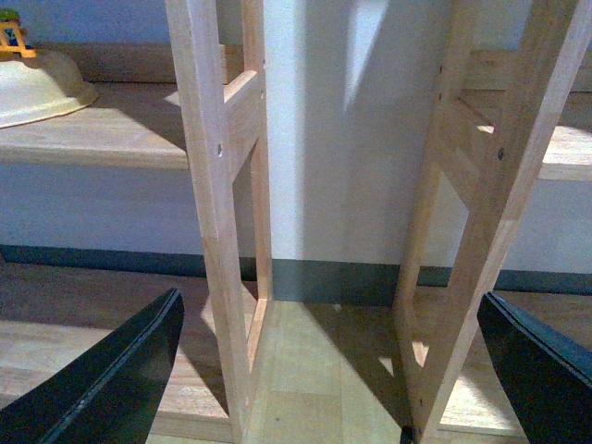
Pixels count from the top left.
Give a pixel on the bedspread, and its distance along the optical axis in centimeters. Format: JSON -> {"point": null, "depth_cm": null}
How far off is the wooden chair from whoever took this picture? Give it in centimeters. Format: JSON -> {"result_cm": null}
closer to camera: the surface at (267, 428) or the surface at (445, 77)? Format: JSON -> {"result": "surface at (445, 77)"}
Estimate how far from the lens the surface at (411, 169) is. Give it in centimeters. Format: JSON -> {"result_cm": 60.6}
Need depth of the cream bowl from the camera. Give it in centimeters. Format: JSON -> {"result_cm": 38.4}
